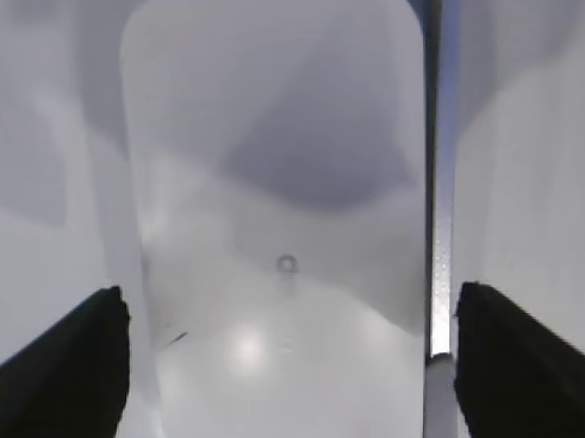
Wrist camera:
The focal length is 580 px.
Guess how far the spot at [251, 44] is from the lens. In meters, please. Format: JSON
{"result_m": 0.118}
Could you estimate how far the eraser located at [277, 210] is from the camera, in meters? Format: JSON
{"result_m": 0.126}
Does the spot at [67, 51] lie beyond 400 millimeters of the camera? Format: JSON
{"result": false}
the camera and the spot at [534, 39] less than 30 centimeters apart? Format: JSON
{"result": true}
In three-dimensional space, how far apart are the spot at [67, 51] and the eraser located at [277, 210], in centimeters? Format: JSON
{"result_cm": 7.3}
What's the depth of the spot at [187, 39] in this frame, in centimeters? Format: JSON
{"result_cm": 11.7}
